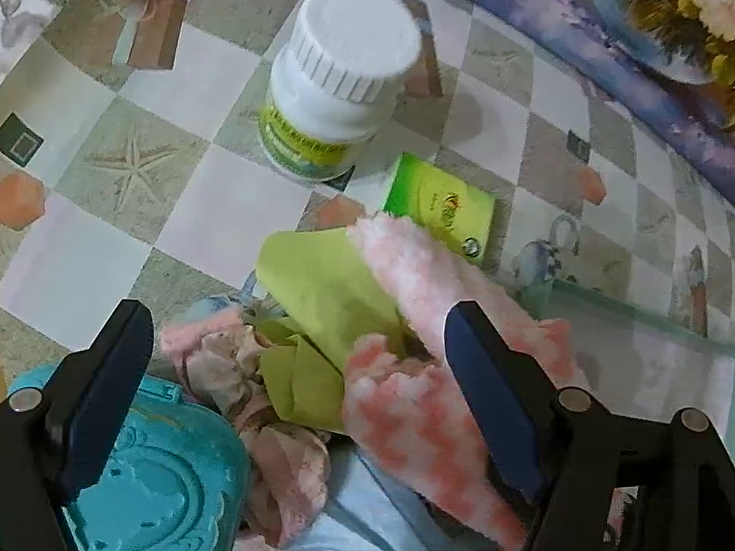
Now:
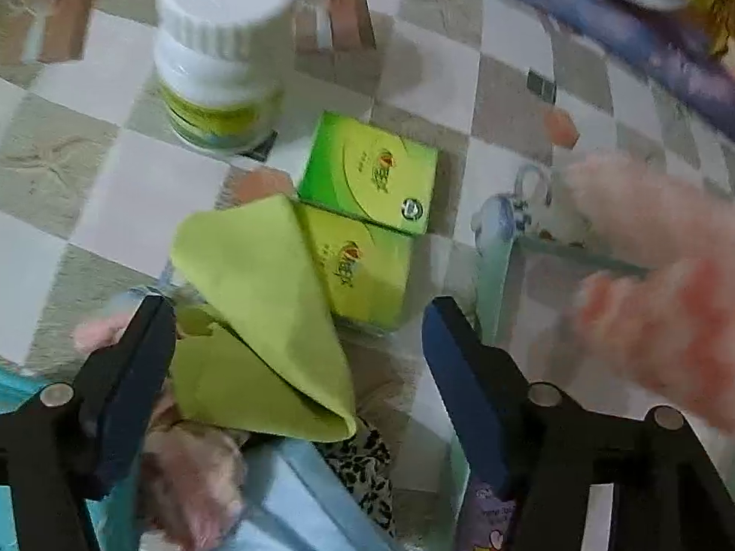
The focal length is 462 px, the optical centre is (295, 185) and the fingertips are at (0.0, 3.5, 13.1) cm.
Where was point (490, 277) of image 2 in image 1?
[526, 312]
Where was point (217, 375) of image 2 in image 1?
[306, 382]
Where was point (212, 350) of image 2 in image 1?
[296, 360]
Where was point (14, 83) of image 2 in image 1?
[103, 84]
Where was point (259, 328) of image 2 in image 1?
[337, 342]
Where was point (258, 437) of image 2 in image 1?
[338, 439]
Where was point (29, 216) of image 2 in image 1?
[112, 216]
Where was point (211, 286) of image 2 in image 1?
[296, 300]
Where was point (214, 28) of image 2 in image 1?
[354, 75]
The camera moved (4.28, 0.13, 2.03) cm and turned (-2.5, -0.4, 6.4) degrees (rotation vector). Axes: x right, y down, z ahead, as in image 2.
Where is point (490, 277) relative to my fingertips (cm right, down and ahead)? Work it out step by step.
Match in image 1: (526, 312)
Lens distortion: too large to triangulate
Depth ≈ 20.9 cm
Right of the camera ≈ 9.5 cm
Down from the camera ≈ 4.5 cm
From the fingertips = (right, down, depth) − fingertips = (9.5, 4.5, 20.9) − (0.0, 3.5, 13.1) = (9.5, 1.0, 7.8) cm
Between the fingers? no
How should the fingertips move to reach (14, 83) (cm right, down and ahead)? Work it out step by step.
Match in image 1: (103, 84)
Lens distortion: too large to triangulate
Depth ≈ 21.8 cm
Right of the camera ≈ -15.6 cm
Down from the camera ≈ -5.7 cm
From the fingertips = (right, down, depth) − fingertips = (-15.6, -5.7, 21.8) − (0.0, 3.5, 13.1) = (-15.6, -9.2, 8.7) cm
Between the fingers? no
